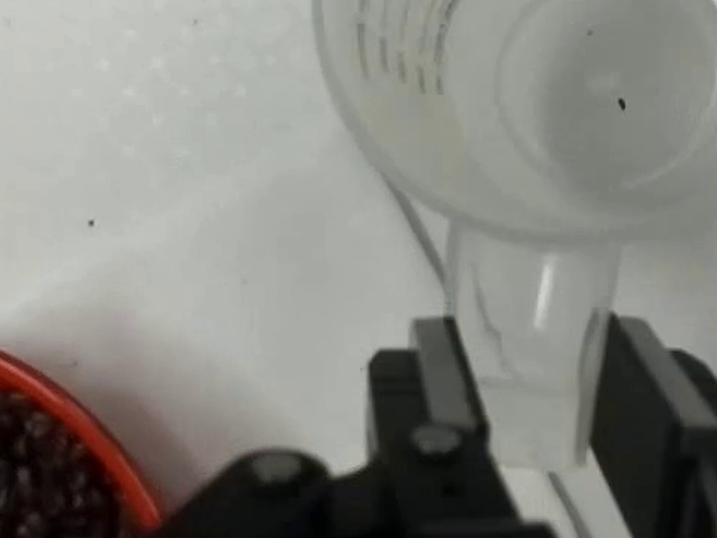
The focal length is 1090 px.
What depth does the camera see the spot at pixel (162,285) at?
32.4 cm
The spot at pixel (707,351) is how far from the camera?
28.3 cm
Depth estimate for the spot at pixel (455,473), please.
12.3 cm
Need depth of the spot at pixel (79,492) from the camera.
31.5 cm
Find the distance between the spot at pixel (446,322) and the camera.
16.3 cm
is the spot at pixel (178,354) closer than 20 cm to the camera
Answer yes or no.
no
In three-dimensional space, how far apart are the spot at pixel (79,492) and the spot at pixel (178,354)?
4.9 cm
